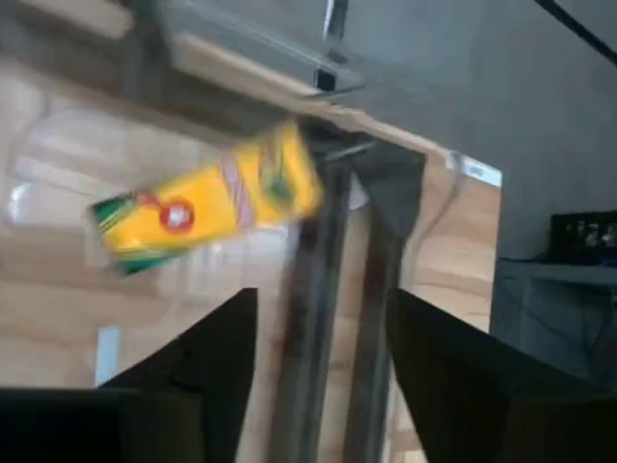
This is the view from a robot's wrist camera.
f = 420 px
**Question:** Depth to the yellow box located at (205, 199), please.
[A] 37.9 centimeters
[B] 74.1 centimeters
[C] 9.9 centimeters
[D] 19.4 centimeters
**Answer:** D

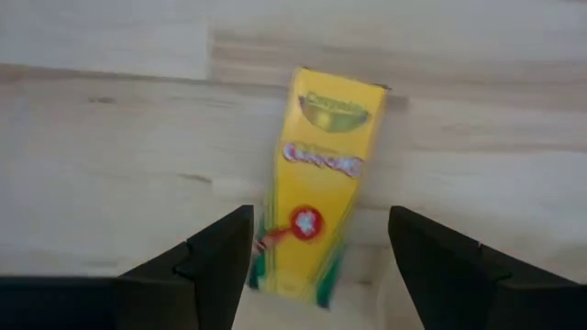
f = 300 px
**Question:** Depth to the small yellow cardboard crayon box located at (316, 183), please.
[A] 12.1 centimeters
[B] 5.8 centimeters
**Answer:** A

